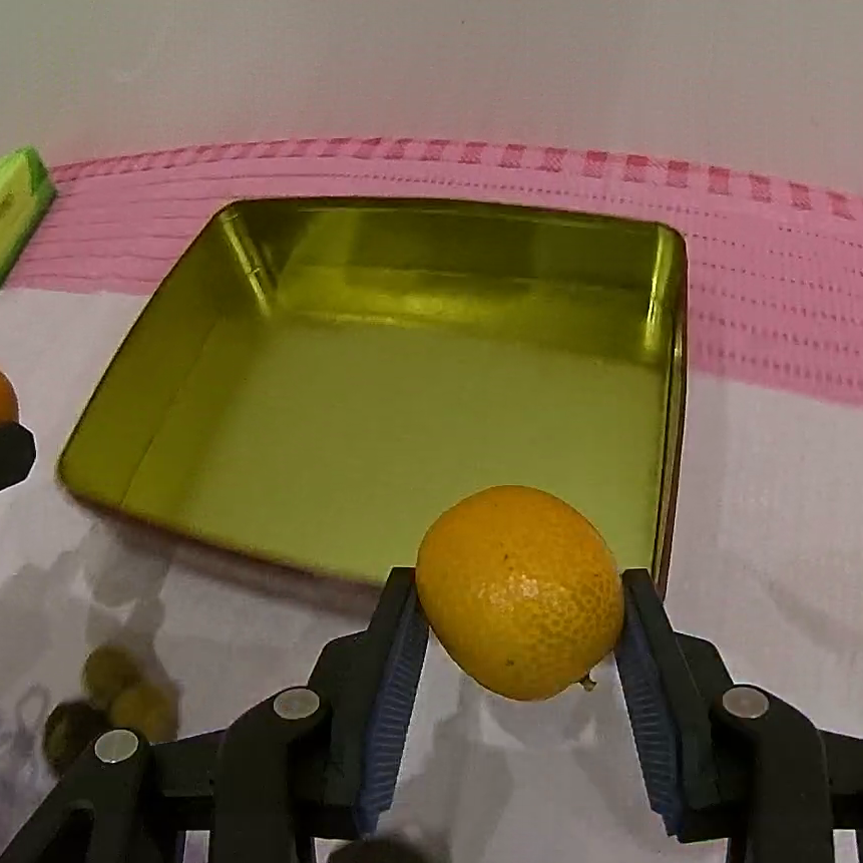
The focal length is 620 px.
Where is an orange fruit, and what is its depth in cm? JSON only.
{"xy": [519, 586], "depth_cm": 9.4}
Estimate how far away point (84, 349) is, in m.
0.30
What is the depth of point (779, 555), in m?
0.22
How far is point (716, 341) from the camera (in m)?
0.28
